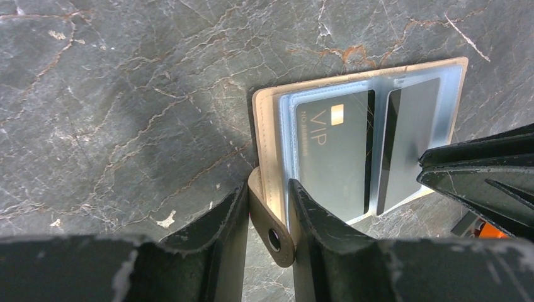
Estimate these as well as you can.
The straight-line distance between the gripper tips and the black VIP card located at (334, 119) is 5.5 cm.
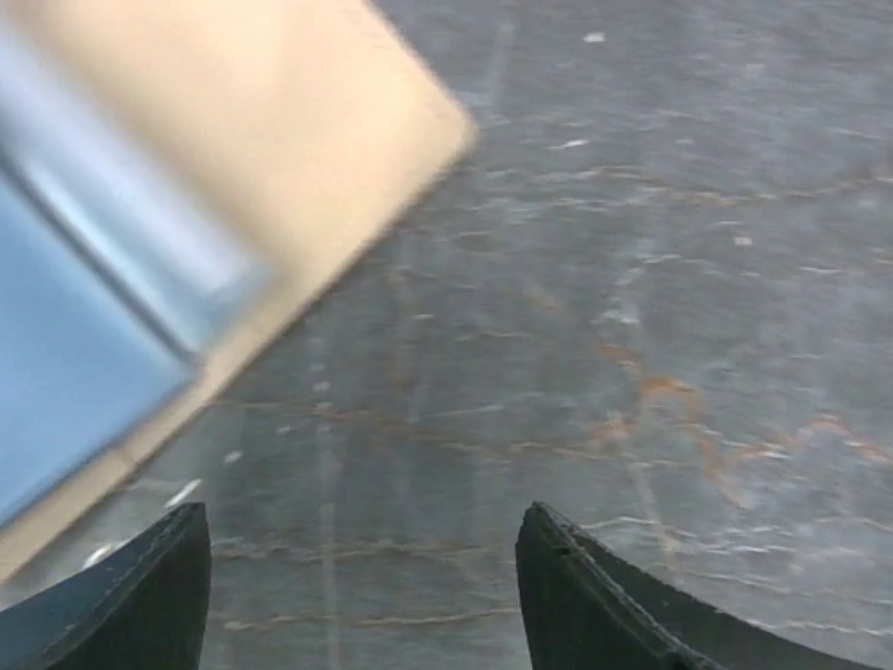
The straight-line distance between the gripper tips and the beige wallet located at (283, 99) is 9.5 cm.
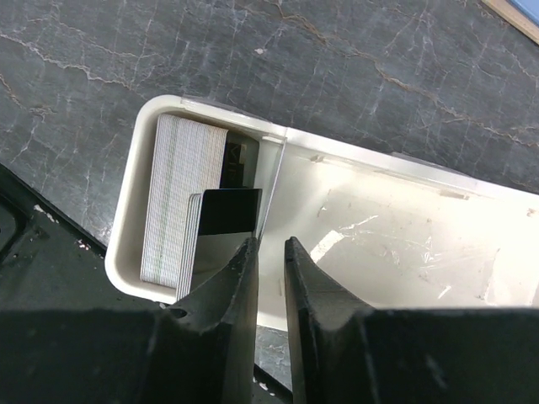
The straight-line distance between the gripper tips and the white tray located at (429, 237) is 13.5 cm.
